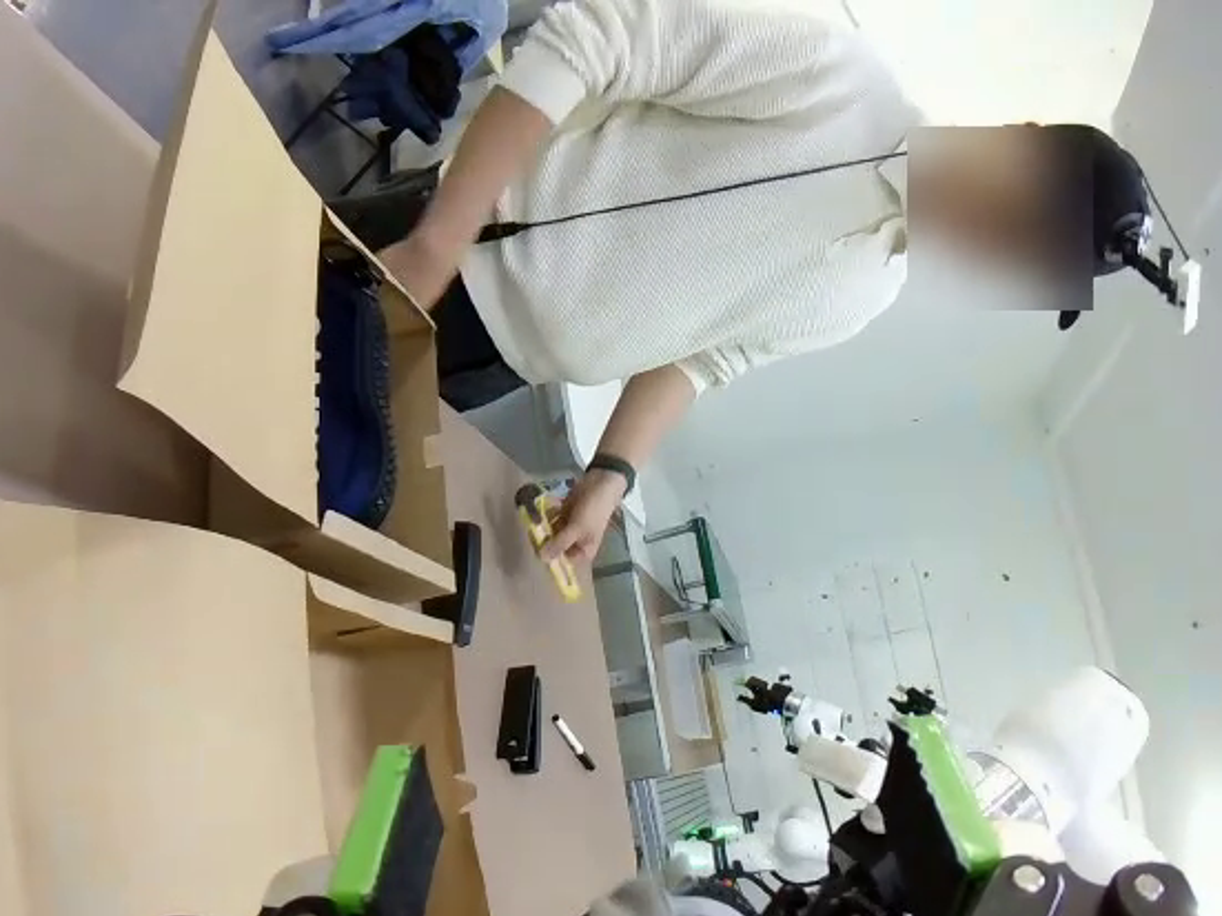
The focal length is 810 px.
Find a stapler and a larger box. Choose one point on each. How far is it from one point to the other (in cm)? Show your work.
Stapler: at (517, 719), depth: about 84.1 cm
Larger box: at (143, 735), depth: about 27.4 cm
Difference across the image: about 13.7 cm
Depth difference = 84.1 - 27.4 = 56.7 cm
Distance = sqrt(difference across the image^2 + depth difference^2) = sqrt(13.7^2 + 56.7^2) = 58.3 cm
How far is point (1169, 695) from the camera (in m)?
2.758
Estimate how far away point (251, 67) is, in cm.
179.3
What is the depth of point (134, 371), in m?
0.255
